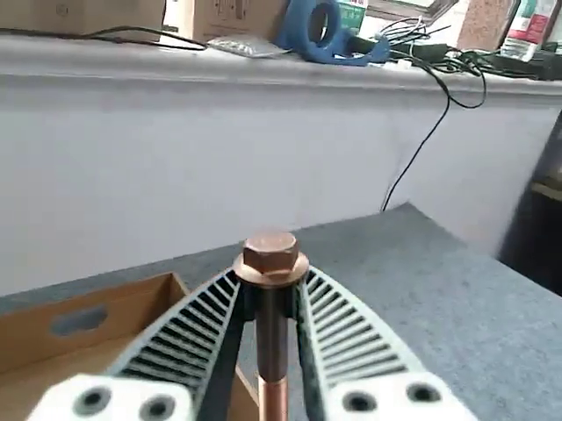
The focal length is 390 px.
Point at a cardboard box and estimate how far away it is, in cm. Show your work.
Position in the image: (205, 19)
Opposite edges: (178, 21), (281, 21)
Span in pixels = 281 - 178 = 103 px
True span ≈ 12.3 cm
Distance from the camera = focal length * true span / span in pixels = 390 * 12.3 / 103 = 46.6 cm
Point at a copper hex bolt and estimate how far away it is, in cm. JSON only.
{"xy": [272, 265], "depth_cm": 11.6}
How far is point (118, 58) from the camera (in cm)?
37.7
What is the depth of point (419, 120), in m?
0.708
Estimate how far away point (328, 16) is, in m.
0.512
